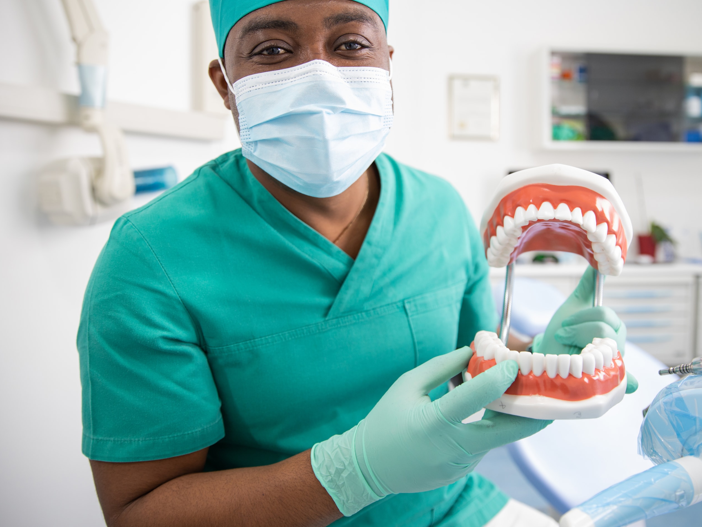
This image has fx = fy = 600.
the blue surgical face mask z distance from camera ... 59.7 cm.
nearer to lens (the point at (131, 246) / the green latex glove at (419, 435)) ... The green latex glove at (419, 435).
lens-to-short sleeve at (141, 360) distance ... 55.3 cm.
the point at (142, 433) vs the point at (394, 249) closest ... The point at (142, 433).
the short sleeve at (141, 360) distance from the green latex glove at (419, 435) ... 26.7 cm.
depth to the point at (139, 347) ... 55.3 cm.
